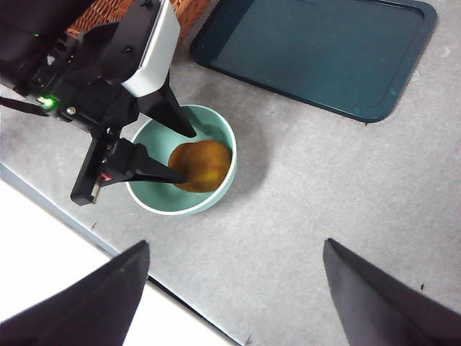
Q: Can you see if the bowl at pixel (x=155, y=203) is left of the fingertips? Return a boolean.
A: true
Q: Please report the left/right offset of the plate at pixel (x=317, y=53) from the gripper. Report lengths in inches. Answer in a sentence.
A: That's 3.8 inches to the right.
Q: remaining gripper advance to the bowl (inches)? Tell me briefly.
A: 7.4 inches or so.
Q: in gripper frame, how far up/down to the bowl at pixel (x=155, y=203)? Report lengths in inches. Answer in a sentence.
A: Move the gripper 2.9 inches down.
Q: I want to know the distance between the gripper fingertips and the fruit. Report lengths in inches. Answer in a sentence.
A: I'd put it at 8.3 inches.
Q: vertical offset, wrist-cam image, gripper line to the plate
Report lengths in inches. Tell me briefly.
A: Roughly 2.5 inches up.
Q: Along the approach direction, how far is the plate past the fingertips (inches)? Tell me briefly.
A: The plate: 12.1 inches.
